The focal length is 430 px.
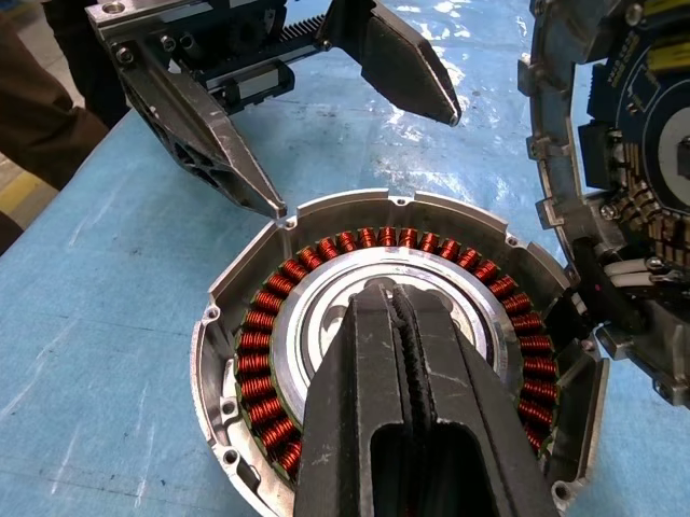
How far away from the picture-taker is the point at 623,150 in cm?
8.5

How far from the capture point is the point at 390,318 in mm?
83

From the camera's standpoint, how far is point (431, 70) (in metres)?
0.15

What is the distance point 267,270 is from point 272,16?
0.341ft

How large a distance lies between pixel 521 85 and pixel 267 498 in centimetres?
11.4

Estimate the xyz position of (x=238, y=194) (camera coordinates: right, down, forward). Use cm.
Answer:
(-3.2, -2.1, 13.3)

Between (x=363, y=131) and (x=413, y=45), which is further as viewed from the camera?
(x=363, y=131)

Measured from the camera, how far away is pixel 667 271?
3.20 inches

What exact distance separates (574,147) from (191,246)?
0.13 m

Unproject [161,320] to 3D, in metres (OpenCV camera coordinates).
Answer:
(-0.059, 0.020, 0.140)

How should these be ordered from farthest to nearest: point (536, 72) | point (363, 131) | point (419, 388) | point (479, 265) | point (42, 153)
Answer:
point (42, 153) > point (363, 131) > point (479, 265) > point (536, 72) > point (419, 388)

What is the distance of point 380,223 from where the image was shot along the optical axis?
0.430 feet

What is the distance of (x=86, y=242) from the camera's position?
162mm

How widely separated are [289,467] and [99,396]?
0.221ft

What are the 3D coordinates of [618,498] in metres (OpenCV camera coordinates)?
(0.071, 0.061, 0.109)

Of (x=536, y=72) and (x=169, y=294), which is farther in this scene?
(x=169, y=294)

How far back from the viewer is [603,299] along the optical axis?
0.09m

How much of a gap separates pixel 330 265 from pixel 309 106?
13.0 centimetres

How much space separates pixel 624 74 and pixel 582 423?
71mm

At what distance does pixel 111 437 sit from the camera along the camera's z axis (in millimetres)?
117

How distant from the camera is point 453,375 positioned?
0.07 meters

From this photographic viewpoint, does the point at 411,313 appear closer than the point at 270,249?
Yes

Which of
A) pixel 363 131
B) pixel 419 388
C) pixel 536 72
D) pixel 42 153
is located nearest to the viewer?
pixel 419 388
